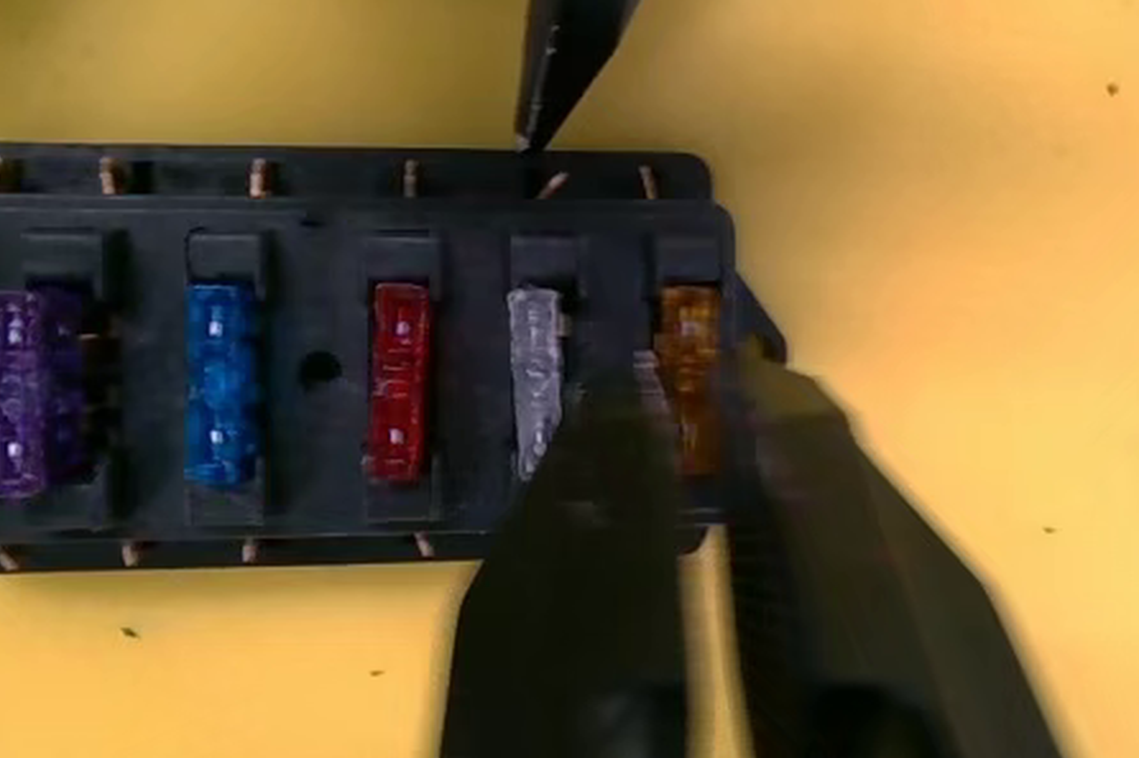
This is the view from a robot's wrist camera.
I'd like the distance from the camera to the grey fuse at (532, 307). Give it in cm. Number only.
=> 11
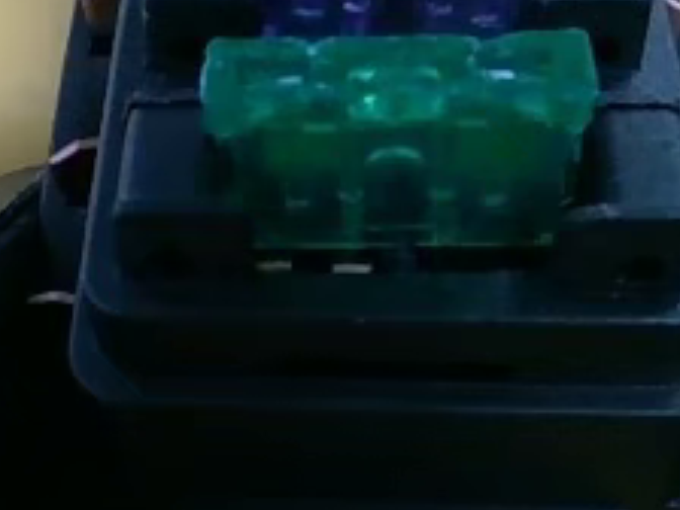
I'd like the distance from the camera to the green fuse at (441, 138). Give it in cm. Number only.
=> 7
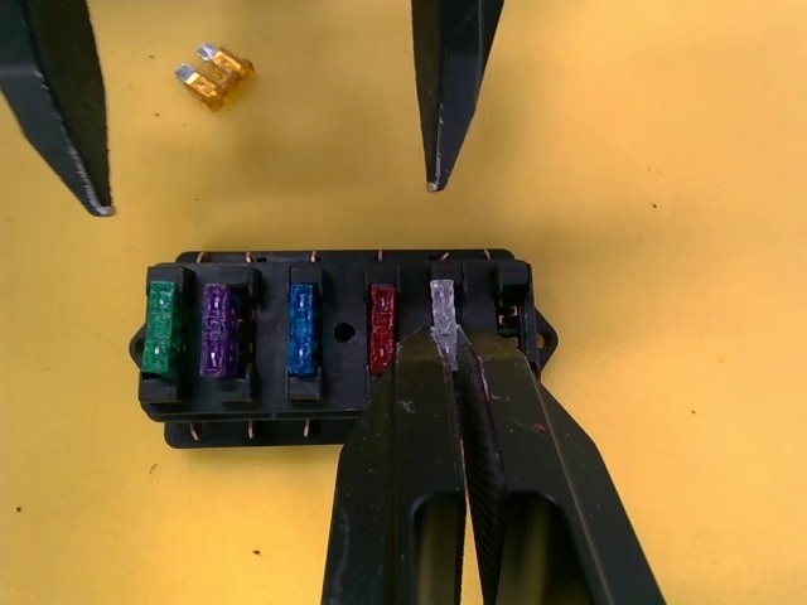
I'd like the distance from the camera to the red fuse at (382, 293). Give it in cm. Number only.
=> 12
